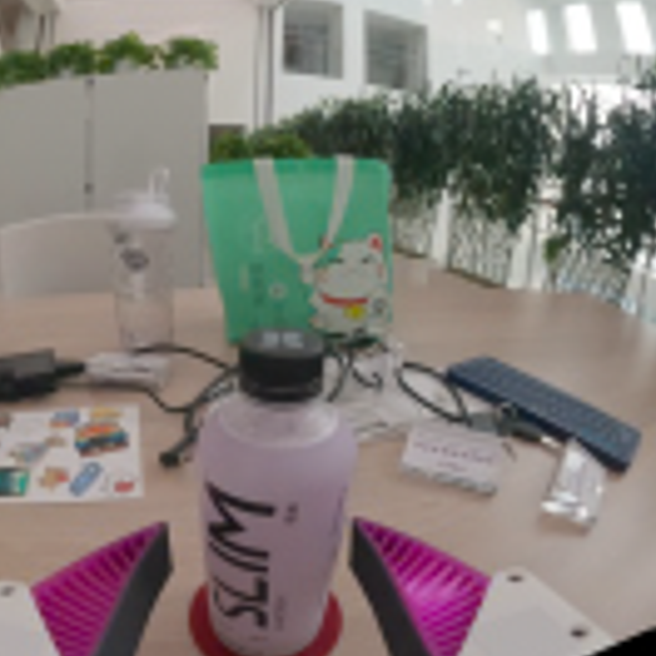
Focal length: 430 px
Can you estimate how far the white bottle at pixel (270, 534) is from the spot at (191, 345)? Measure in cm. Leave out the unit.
48.3
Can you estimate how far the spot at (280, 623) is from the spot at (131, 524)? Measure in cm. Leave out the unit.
15.4
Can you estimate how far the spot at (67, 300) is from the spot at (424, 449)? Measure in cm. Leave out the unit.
75.0
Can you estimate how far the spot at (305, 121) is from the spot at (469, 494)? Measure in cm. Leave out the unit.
500.8
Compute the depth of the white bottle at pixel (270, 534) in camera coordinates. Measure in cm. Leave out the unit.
14.5
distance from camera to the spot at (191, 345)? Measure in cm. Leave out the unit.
59.3
